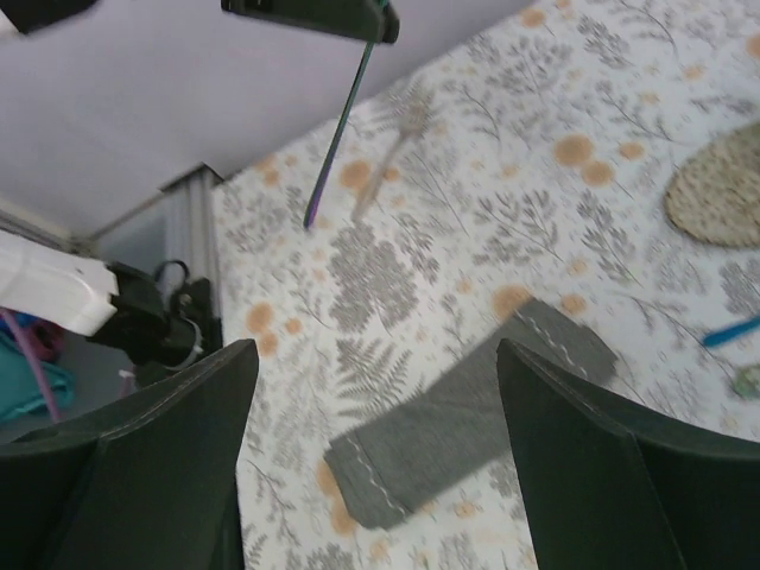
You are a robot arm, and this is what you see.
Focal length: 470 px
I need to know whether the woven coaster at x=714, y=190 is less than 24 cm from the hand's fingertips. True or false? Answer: false
